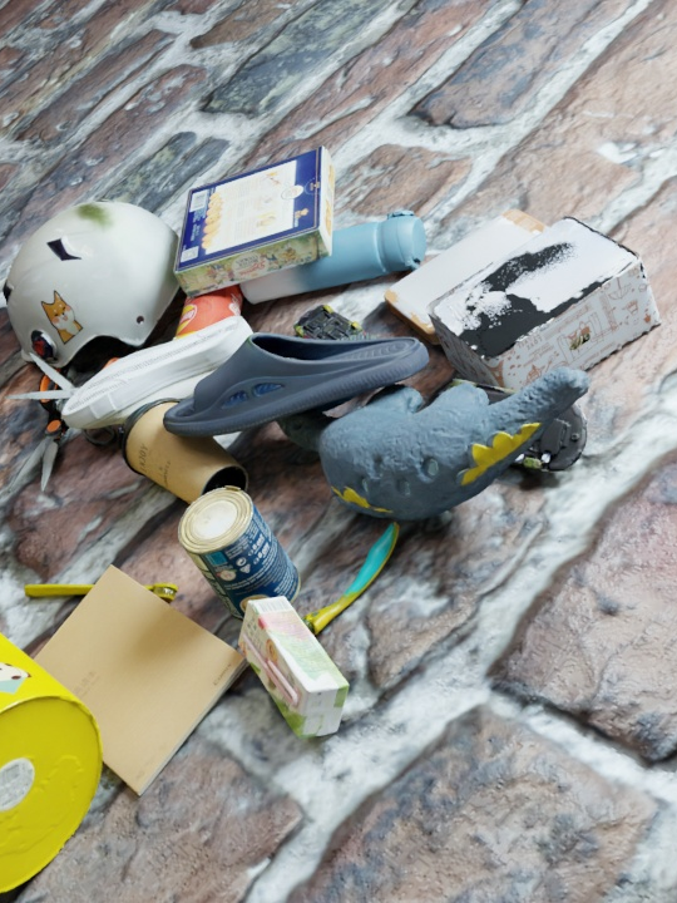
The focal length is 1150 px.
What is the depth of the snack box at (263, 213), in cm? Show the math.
Edges: (176, 250), (332, 199)
Real size across the line of sight ≈ 19.4 cm
Apparent size = √((332 − 176)² + (250 − 199)²) = 164 px
Depth = focal length × real size / apparent size = 1150 × 19.4 / 164 = 136.0 cm
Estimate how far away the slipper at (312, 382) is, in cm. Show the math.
Edges: (164, 423), (428, 349)
Real size across the line of sight ≈ 26.8 cm
Apparent size = √((428 − 164)² + (423 − 349)²) = 274 px
Depth = focal length × real size / apparent size = 1150 × 26.8 / 274 = 112.5 cm
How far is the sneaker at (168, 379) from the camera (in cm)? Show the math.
Edges: (61, 410), (252, 332)
Real size across the line of sight ≈ 23.3 cm
Apparent size = √((252 − 61)² + (410 − 332)²) = 206 px
Depth = focal length × real size / apparent size = 1150 × 23.3 / 206 = 130.1 cm
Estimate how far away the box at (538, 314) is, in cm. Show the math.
Edges: (449, 361), (628, 247)
Real size across the line of sight ≈ 21.4 cm
Apparent size = √((628 − 449)² + (361 − 247)²) = 212 px
Depth = focal length × real size / apparent size = 1150 × 21.4 / 212 = 116.1 cm
